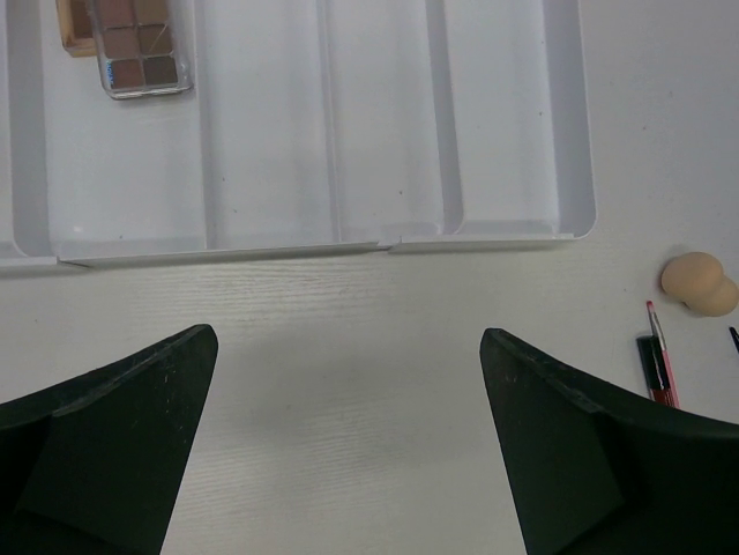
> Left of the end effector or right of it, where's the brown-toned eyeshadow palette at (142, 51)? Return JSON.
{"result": "left"}
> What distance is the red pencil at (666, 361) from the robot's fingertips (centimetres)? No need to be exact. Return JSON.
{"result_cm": 30}
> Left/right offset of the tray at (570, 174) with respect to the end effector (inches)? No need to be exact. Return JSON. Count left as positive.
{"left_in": -6}
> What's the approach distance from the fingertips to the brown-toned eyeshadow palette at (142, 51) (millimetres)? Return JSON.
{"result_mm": 205}
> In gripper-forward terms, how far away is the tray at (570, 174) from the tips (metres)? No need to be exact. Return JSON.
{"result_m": 0.18}
